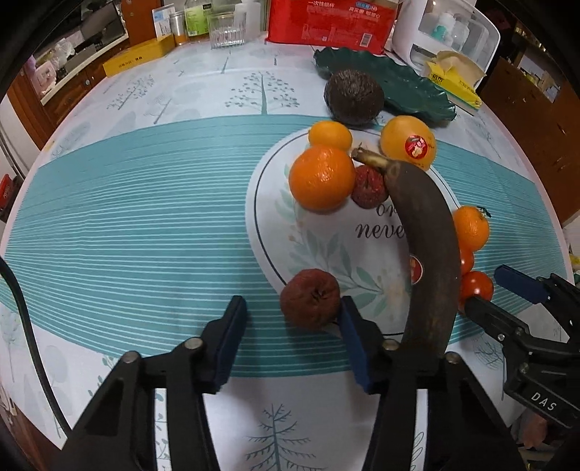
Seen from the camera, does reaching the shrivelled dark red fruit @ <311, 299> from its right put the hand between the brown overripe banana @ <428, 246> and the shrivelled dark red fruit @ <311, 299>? yes
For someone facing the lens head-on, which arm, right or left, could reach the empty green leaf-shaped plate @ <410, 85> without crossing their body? left
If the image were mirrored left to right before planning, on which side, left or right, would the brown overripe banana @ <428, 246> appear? left
